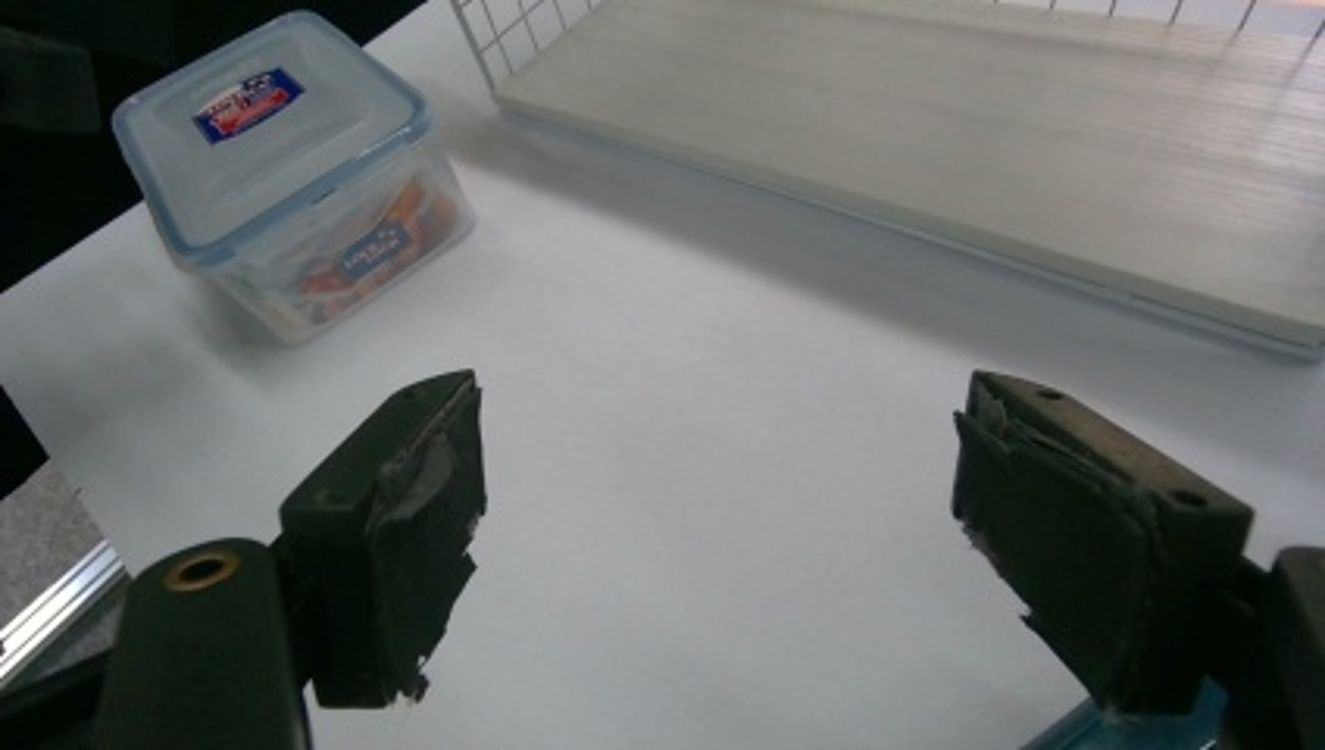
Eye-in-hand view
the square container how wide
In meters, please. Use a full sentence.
From the image, the width of the square container is estimated at 0.122 m.
